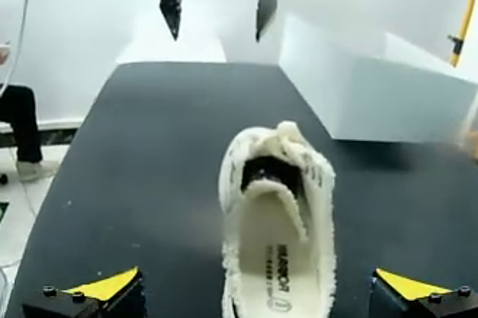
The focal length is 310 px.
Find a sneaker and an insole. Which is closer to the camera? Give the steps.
Sneaker: at (273, 227), depth ≈ 23.8 cm
Insole: at (279, 299), depth ≈ 20.1 cm
Compare the depths: 20.1 < 23.8
Answer: insole
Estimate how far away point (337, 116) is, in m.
0.454
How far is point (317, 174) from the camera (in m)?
0.226
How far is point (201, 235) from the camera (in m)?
0.279
